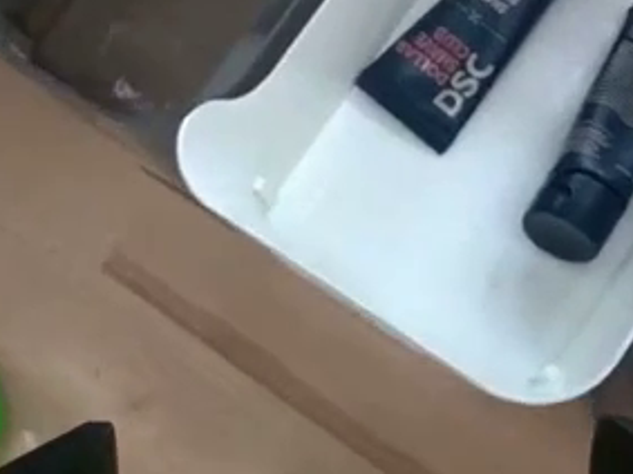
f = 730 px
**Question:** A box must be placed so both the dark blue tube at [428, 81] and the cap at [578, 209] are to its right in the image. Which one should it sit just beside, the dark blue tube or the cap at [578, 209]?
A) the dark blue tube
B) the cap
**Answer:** A)

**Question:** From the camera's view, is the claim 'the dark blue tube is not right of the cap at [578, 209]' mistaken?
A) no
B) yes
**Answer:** A)

